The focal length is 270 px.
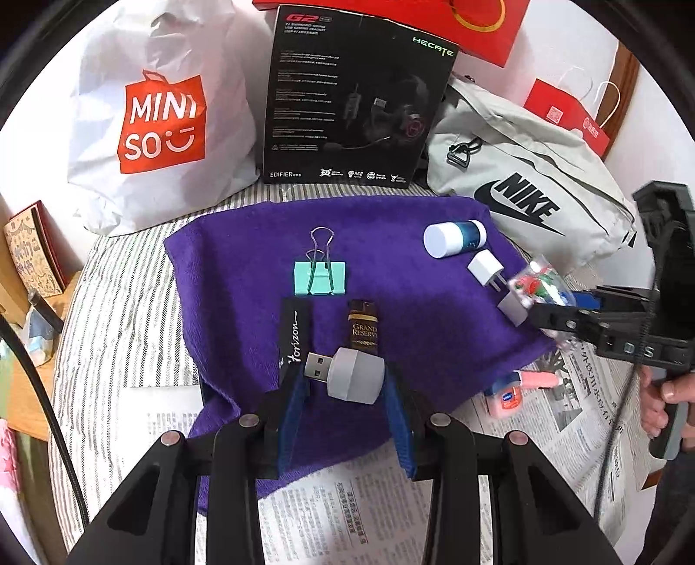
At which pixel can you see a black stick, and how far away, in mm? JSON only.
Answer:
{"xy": [295, 335], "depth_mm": 182}

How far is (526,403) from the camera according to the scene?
0.193m

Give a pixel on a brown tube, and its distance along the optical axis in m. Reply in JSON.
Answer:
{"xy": [364, 329], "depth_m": 0.196}

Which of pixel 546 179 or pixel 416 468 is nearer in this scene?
pixel 416 468

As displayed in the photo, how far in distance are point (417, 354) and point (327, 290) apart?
0.290ft

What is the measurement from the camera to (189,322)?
5.96 inches

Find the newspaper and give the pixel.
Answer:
(577, 391)

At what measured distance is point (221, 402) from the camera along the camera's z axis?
0.424 ft

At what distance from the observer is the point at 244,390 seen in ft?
0.520

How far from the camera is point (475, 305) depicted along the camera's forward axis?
0.802 ft

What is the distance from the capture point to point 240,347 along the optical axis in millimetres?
178

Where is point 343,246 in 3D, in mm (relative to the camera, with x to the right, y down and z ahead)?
(0, -54, 257)

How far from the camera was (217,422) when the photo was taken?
0.390ft

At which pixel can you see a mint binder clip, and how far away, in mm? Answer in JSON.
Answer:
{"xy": [320, 275], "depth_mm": 213}

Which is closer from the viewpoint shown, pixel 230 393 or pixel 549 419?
pixel 230 393

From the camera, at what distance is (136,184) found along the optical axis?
0.577 feet

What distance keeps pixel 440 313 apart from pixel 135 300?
28.0 centimetres

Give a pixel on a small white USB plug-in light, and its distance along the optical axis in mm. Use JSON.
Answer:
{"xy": [353, 377], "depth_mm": 107}

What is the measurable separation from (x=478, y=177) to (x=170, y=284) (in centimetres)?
38.9

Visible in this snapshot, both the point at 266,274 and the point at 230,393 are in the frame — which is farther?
the point at 266,274

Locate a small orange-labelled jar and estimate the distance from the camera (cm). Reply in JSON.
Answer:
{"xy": [503, 393], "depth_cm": 17.4}

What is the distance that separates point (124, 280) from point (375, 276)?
0.247 m

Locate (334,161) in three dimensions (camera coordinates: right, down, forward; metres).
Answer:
(-0.011, -0.178, 0.306)
